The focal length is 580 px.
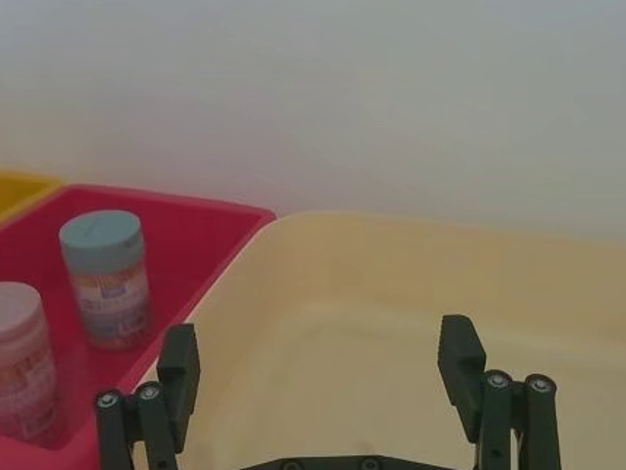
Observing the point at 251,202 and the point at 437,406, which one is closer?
the point at 437,406

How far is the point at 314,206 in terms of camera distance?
1.467ft

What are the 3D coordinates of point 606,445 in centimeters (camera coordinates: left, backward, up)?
(-15.8, -31.3, -11.4)

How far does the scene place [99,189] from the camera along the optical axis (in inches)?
17.37

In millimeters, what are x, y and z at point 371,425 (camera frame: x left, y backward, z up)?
(-33, -329, -109)

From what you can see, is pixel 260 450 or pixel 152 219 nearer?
pixel 260 450

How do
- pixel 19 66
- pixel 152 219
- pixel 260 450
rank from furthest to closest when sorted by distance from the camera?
1. pixel 19 66
2. pixel 152 219
3. pixel 260 450

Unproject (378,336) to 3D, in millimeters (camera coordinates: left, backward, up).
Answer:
(-45, -398, -70)

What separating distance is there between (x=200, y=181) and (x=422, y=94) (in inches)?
7.60

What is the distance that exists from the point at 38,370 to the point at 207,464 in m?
0.101

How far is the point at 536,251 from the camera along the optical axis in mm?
369

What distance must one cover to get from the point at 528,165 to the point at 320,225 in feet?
0.471

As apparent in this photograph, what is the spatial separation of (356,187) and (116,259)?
182 mm

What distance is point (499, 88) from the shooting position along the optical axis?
0.362 m

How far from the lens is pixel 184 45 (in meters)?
0.420

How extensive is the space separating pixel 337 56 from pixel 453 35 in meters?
0.077

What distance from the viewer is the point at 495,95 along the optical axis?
1.197 ft

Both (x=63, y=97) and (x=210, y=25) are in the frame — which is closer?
(x=210, y=25)

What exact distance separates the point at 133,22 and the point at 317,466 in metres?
0.394

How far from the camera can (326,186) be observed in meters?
0.436

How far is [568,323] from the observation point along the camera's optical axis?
0.379m

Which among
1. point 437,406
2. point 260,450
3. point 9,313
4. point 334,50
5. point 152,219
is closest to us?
point 9,313

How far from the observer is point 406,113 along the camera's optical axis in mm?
390
